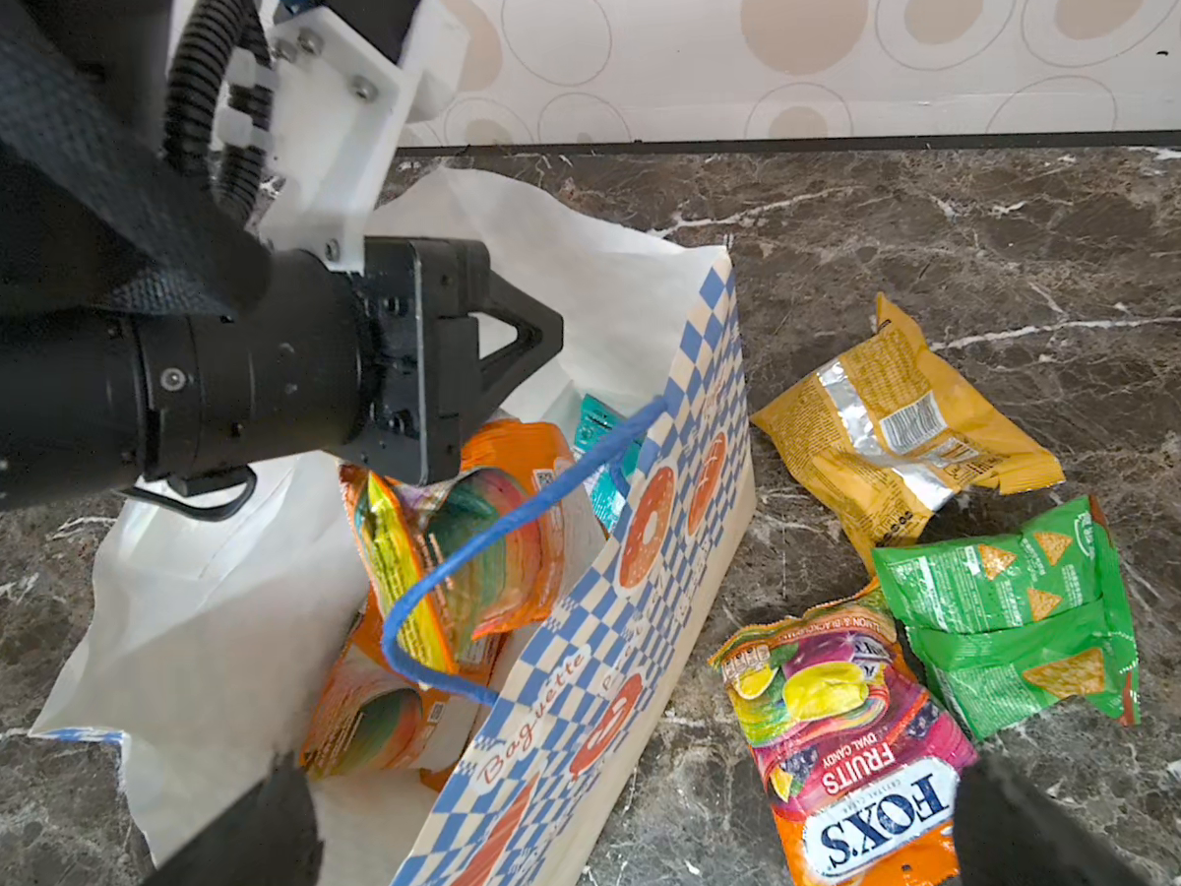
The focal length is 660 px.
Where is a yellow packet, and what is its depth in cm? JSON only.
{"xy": [886, 430], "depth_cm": 45.1}
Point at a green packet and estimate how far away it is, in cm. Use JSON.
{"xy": [997, 582], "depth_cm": 38.8}
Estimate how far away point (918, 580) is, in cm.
40.2
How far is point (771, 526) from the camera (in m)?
0.495
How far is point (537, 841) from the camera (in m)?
0.300
